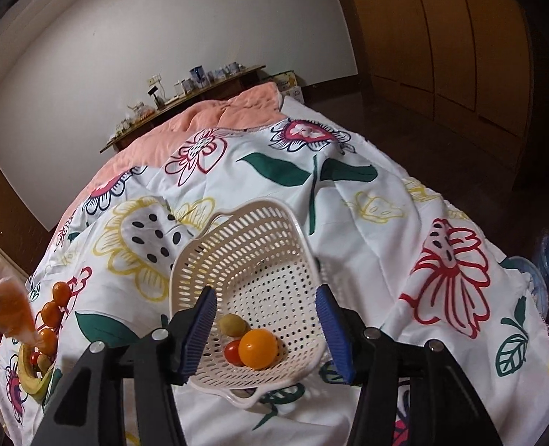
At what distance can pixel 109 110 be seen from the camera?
2.00 m

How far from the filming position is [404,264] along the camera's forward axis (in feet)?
0.71

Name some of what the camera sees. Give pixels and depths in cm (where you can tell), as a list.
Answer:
- flowered quilt (378, 254): 22.4 cm
- greenish fruit (233, 324): 23.0 cm
- white perforated basket (253, 254): 26.2 cm
- red tomato (233, 351): 20.8 cm
- banana (32, 379)

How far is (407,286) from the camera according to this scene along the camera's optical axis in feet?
0.55

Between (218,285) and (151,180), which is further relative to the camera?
(151,180)

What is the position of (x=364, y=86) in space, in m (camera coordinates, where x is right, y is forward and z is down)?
(1.291, 2.635, -1.956)

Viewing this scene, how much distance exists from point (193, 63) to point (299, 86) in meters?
1.41

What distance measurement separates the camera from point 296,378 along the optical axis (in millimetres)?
124

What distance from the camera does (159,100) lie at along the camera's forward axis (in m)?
2.16

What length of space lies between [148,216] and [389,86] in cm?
213.3

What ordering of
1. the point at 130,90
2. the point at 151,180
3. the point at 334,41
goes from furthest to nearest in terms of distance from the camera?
the point at 334,41, the point at 130,90, the point at 151,180

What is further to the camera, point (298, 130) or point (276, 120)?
point (276, 120)

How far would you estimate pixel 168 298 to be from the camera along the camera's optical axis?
0.815 ft

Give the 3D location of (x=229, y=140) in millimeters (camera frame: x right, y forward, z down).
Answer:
(-99, 471, -182)

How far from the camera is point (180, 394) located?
142 millimetres

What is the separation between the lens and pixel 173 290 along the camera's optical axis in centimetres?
23.1

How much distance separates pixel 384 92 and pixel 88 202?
228.6cm

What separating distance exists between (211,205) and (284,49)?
2883 millimetres
